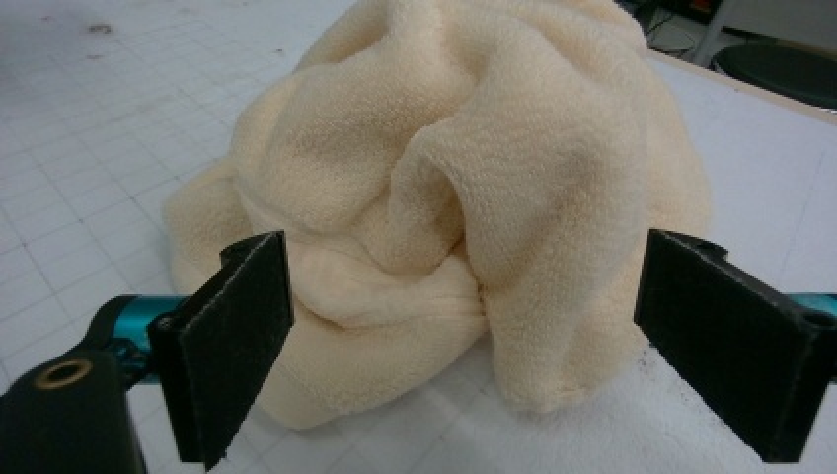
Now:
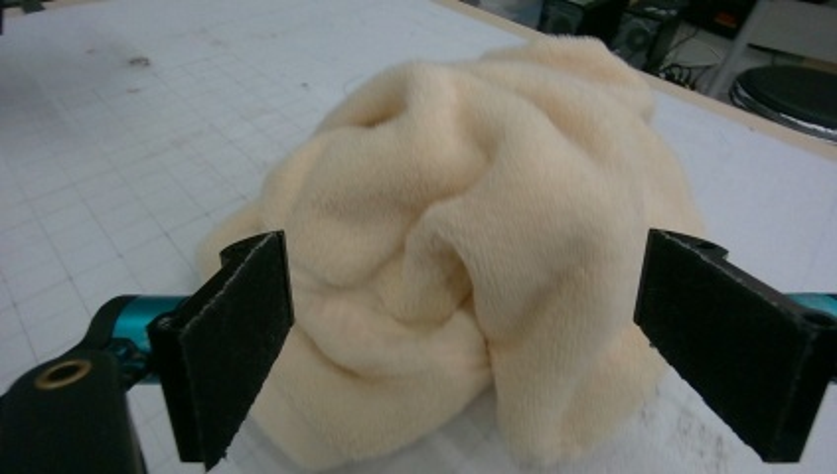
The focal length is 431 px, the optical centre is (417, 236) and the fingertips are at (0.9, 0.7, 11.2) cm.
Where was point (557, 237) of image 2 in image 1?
[556, 154]
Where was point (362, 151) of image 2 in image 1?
[340, 77]
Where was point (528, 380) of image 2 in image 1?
[526, 317]
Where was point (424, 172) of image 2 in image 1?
[409, 96]
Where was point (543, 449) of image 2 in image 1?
[544, 394]
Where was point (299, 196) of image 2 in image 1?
[272, 134]
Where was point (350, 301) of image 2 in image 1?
[332, 249]
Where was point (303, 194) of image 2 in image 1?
[277, 131]
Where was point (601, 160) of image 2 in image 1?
[599, 77]
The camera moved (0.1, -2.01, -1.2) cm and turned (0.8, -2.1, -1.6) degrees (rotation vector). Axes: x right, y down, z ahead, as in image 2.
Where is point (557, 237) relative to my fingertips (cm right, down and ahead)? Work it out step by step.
In image 1: (556, 154)
Lens distortion: small
Without the rotation = (556, 154) rotated by (-0.8, 2.1, 1.6) degrees = (575, 163)
Shift in y = 163 - 237 = -74 px
Pixels from centre = 163 - 236 = -73 px
Depth = (focal length * move down - pixels from centre * move ahead) / shift = (431 * (-2.01) - (-73) * (-1.2)) / (-74) = (-866.31 - 87.6) / (-74) = -953.91 / (-74) = 12.9 cm
Right of the camera = (x - centre x) * depth / focal length = (557 - 417) * 12.9 / 431 = 4.2 cm
Down from the camera = (y - centre y) * depth / focal length = (237 - 236) * 12.9 / 431 = 0.0 cm
Offset = (right, down, depth) - fingertips = (4.2, 0.0, 12.9) - (0.9, 0.7, 11.2) = (3.3, -0.7, 1.7) cm
Between the fingers? no
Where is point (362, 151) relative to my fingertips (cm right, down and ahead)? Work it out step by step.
In image 1: (340, 77)
Lens distortion: small
Without the rotation = (340, 77) rotated by (-0.8, 2.1, 1.6) degrees = (361, 83)
Shift in y = 83 - 151 = -68 px
Pixels from centre = 83 - 236 = -153 px
Depth = (focal length * move down - pixels from centre * move ahead) / shift = (431 * (-2.01) - (-153) * (-1.2)) / (-68) = (-866.31 - 183.6) / (-68) = -1049.91 / (-68) = 15.4 cm
Right of the camera = (x - centre x) * depth / focal length = (362 - 417) * 15.4 / 431 = -2.0 cm
Down from the camera = (y - centre y) * depth / focal length = (151 - 236) * 15.4 / 431 = -3.0 cm
Offset = (right, down, depth) - fingertips = (-2.0, -3.0, 15.4) - (0.9, 0.7, 11.2) = (-2.9, -3.7, 4.2) cm
Between the fingers? no
